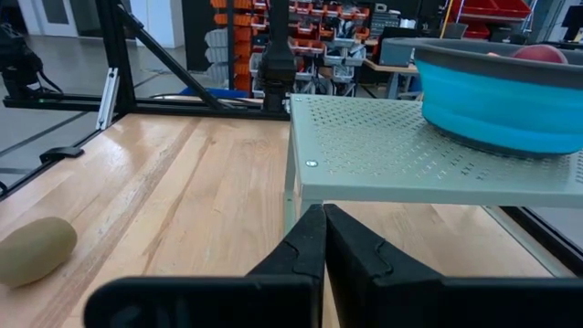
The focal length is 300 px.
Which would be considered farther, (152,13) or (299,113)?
(152,13)

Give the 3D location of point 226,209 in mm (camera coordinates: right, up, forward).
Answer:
(-91, -64, 414)

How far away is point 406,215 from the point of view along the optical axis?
0.427 metres

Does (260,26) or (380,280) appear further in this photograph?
(260,26)

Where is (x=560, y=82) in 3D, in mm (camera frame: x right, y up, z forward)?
(180, 54, 195)

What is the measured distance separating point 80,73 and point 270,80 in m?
3.778

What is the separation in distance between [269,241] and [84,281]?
0.194 m

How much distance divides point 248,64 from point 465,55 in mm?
2647

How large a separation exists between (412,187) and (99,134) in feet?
2.065

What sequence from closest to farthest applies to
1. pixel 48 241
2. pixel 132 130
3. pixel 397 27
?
pixel 48 241 → pixel 132 130 → pixel 397 27

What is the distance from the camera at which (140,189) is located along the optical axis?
0.442m

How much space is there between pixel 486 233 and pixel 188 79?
658mm

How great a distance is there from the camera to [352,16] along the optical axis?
2.161 metres

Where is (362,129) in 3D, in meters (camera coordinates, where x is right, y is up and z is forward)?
(0.070, 0.034, 0.290)

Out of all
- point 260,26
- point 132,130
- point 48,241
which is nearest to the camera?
point 48,241

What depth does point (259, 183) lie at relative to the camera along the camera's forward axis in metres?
0.482

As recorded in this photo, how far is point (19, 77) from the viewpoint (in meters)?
0.680

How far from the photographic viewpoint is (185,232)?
0.366m

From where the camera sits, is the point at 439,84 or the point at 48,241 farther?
the point at 48,241

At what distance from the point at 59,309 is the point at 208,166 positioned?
28.9 cm

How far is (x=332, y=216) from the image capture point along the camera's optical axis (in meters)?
0.093

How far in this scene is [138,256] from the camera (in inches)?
12.86

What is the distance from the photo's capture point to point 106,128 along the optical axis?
2.078 ft
